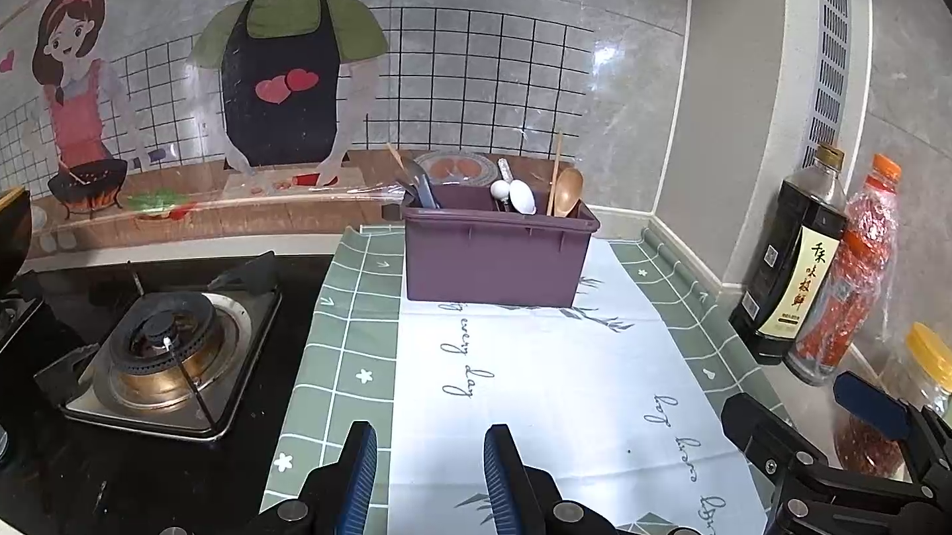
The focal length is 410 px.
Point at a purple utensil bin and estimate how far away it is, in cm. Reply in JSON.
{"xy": [467, 253], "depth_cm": 39.1}
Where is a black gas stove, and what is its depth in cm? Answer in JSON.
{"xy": [118, 459], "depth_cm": 24.5}
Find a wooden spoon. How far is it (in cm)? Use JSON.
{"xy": [571, 181], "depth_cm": 40.8}
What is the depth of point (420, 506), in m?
0.25
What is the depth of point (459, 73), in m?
0.44
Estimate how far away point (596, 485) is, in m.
0.26
